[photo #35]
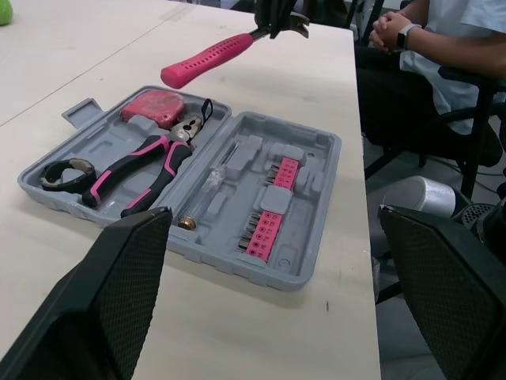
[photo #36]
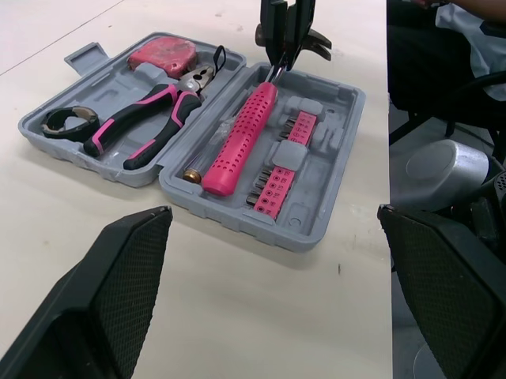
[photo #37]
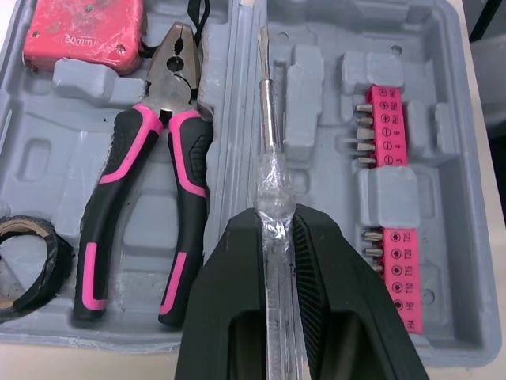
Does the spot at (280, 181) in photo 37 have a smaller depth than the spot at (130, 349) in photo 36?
no
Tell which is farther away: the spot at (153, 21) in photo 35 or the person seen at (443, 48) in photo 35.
the person seen at (443, 48) in photo 35
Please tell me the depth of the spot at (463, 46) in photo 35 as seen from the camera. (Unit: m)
0.792 metres
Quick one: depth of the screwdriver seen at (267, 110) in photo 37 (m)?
0.113 metres
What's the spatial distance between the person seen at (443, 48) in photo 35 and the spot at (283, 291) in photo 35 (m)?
0.903 metres
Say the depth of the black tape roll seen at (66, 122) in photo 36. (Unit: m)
0.251 metres
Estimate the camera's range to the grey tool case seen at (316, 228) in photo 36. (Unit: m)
0.193 metres
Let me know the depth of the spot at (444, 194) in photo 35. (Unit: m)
0.392 metres
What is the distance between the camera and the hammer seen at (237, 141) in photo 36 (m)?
0.229 metres
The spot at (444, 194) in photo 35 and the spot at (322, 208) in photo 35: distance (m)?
0.227 metres
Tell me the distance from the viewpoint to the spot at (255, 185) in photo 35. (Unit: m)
0.281 metres
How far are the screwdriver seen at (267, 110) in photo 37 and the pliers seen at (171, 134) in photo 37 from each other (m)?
0.059 metres
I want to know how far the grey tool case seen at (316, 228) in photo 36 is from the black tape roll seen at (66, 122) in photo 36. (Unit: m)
0.217 metres
